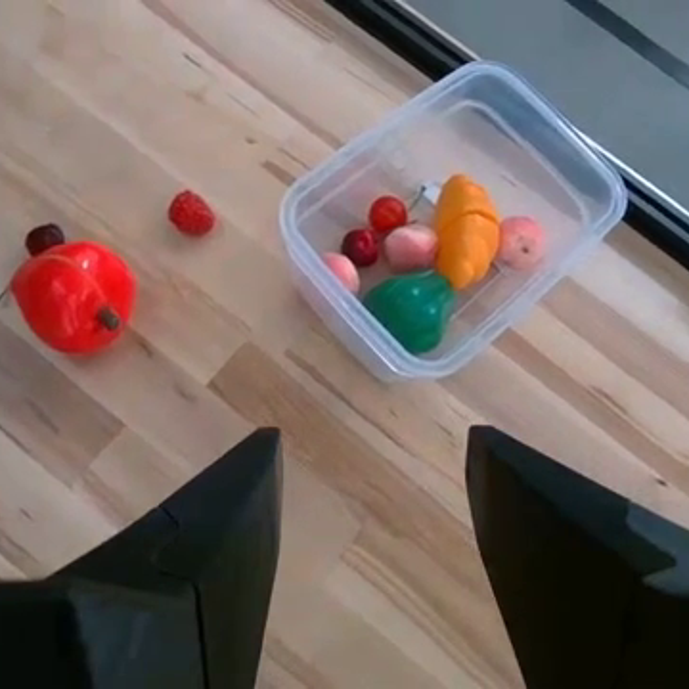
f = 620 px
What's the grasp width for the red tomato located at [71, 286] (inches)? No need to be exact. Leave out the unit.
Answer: 2
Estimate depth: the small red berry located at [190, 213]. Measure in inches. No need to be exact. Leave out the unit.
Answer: 14
